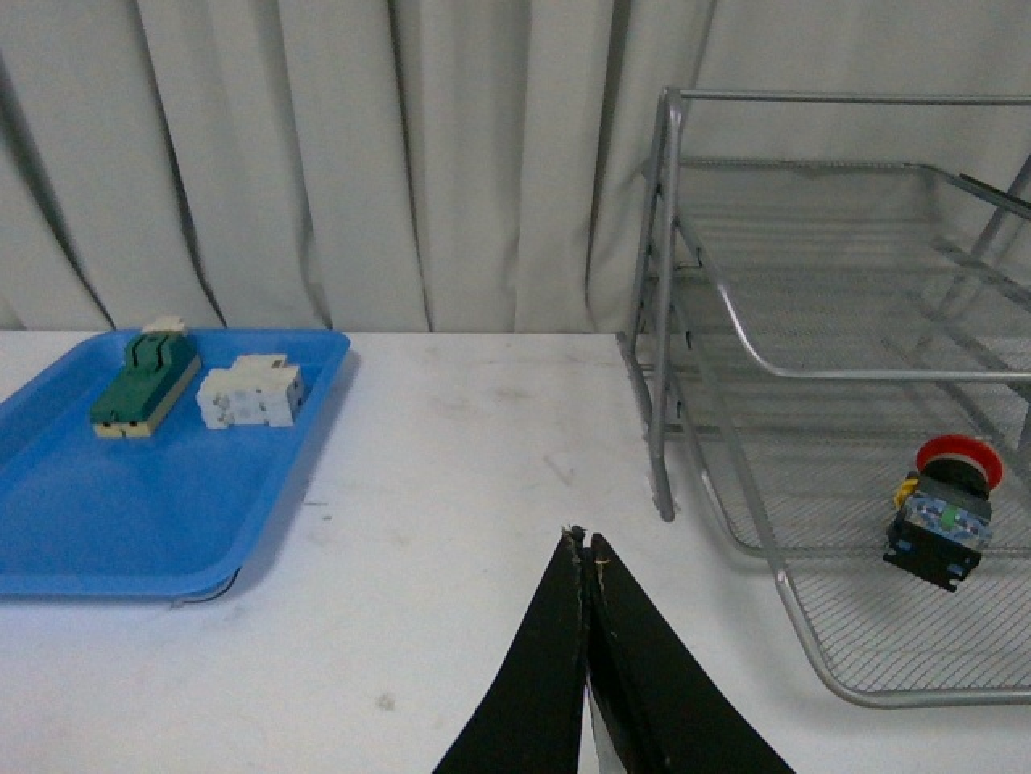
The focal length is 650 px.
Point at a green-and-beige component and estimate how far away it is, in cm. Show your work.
Position in the image: (145, 379)
Opposite edges: (107, 438), (183, 329)
Apparent size = √((183 − 107)² + (438 − 329)²) = 133 px
Real size ≈ 12.6 cm
Depth = focal length × real size ÷ apparent size = 650 × 12.6 ÷ 133 = 61.6 cm
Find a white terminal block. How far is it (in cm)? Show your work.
Position in the image: (252, 394)
Opposite edges: (198, 392), (303, 389)
Apparent size = √((303 − 198)² + (392 − 389)²) = 105 px
Real size ≈ 8.5 cm
Depth = focal length × real size ÷ apparent size = 650 × 8.5 ÷ 105 = 52.6 cm
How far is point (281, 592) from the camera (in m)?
0.409
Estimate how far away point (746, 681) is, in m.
0.351
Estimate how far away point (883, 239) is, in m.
0.611
